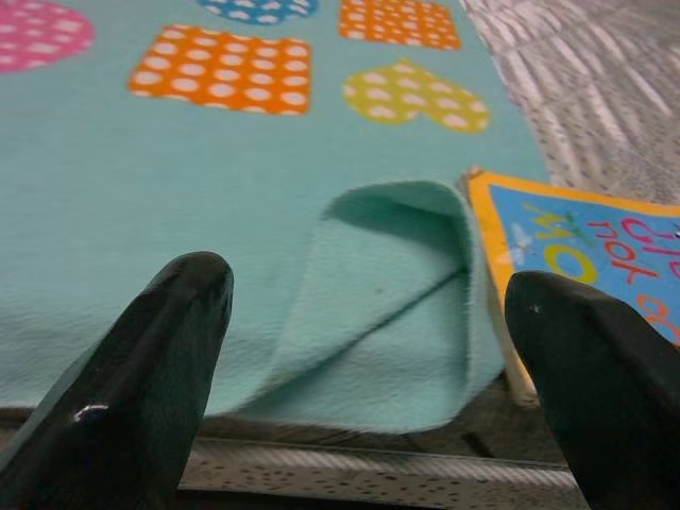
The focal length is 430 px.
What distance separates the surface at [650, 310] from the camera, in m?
0.232
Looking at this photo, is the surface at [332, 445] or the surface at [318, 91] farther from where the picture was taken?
surface at [318, 91]
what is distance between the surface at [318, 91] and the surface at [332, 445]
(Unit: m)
0.264
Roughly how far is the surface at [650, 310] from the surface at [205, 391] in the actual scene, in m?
0.241
